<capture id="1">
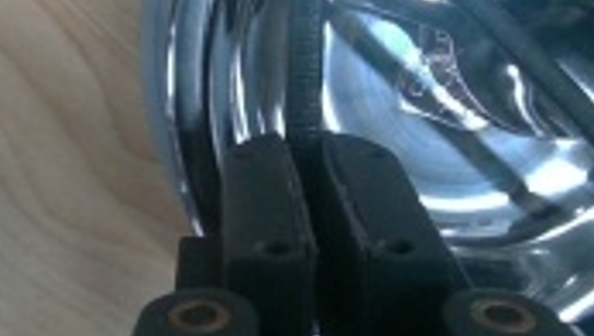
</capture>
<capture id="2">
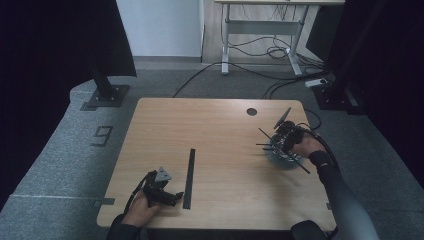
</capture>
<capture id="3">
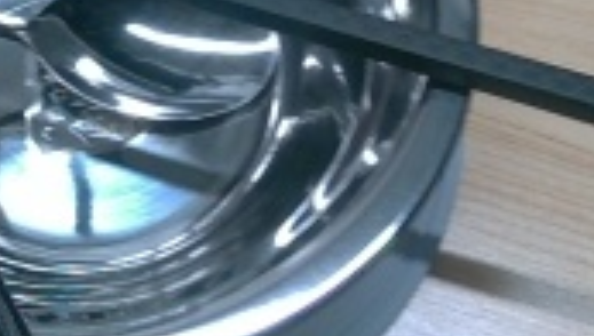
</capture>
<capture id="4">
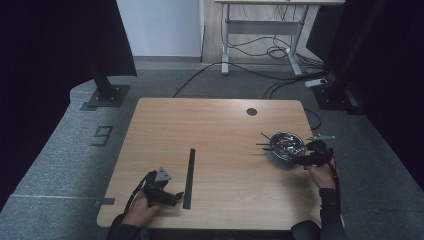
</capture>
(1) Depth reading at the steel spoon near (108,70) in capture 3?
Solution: 15.0 cm from the camera.
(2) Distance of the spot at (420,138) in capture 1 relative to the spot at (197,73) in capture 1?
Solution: Roughly 7.6 cm in a straight line.
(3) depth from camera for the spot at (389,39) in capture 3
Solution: The depth is 11.5 cm.
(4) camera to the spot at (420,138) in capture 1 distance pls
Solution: Roughly 18.0 cm.
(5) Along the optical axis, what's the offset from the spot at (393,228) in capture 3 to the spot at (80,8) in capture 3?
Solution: About 4.1 cm.
